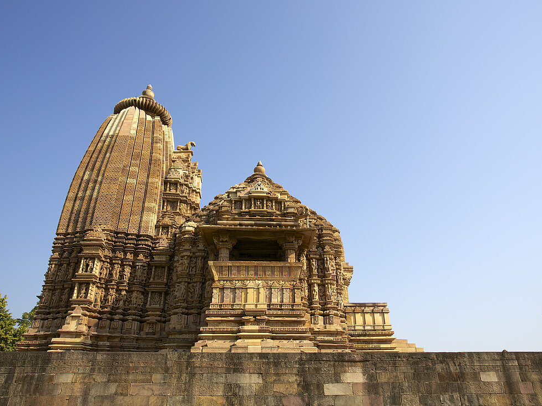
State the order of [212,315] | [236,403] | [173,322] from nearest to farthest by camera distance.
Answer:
[236,403]
[212,315]
[173,322]

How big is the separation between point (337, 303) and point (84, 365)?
1350 centimetres

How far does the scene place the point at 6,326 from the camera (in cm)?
2755

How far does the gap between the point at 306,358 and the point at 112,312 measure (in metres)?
15.6

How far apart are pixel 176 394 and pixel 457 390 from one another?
6.12 metres

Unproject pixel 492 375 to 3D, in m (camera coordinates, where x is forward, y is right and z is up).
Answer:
(8.06, 4.98, -3.89)

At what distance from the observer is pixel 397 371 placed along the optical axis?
807 cm

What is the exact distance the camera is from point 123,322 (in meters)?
20.2

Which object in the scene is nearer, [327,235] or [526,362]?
[526,362]

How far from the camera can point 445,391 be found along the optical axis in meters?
7.90

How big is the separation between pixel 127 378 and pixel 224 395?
212 centimetres

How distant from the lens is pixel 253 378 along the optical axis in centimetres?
792

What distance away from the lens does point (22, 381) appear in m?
7.91

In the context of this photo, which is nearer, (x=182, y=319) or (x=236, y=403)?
(x=236, y=403)

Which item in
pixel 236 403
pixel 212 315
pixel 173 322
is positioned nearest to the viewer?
pixel 236 403

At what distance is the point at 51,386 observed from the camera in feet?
25.8

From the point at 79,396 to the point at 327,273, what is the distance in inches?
550

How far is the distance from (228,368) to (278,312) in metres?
6.90

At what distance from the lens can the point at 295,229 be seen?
16738 millimetres

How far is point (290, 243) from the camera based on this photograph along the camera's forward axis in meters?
17.1

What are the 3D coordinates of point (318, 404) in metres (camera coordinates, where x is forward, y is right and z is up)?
(7.76, 1.02, -4.32)

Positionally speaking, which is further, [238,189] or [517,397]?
[238,189]

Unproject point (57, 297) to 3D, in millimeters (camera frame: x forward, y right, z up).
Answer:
(21029, -12073, -5347)
